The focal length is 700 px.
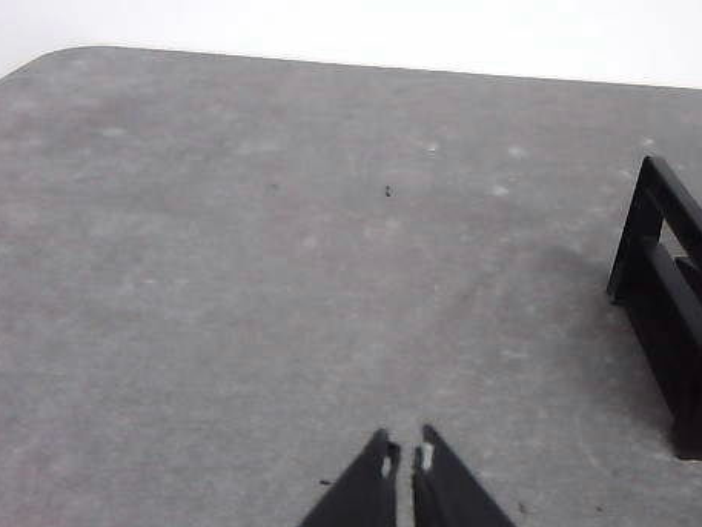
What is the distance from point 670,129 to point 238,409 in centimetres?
46.0

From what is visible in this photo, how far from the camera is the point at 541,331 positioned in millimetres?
339

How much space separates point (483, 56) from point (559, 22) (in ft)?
0.256

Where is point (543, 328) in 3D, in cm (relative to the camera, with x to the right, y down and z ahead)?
(9.6, 3.2, 34.2)

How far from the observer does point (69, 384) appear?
30.5 centimetres

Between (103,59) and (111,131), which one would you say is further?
(103,59)

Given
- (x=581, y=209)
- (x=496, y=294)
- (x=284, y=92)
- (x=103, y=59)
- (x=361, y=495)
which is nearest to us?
(x=361, y=495)

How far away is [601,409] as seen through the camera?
29.2 cm

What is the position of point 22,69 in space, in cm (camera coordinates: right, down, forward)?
(-29.7, -17.6, 66.8)

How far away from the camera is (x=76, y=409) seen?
11.50 inches

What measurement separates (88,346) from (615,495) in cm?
23.4

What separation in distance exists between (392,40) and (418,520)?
64.6 cm

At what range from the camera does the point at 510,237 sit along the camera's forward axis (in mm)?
419

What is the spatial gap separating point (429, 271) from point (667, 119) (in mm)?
344

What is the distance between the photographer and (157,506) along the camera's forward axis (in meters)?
0.251

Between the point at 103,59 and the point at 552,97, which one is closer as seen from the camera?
the point at 552,97

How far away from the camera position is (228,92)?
2.061ft

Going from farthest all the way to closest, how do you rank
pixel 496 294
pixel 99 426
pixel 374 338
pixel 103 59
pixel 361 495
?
pixel 103 59
pixel 496 294
pixel 374 338
pixel 99 426
pixel 361 495

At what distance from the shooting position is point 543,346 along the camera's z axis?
329mm

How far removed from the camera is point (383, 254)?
1.307 feet

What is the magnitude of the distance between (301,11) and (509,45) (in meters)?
0.204

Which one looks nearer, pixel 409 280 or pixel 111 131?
pixel 409 280

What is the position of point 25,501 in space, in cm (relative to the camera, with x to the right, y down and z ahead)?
(-11.4, 8.4, 25.3)
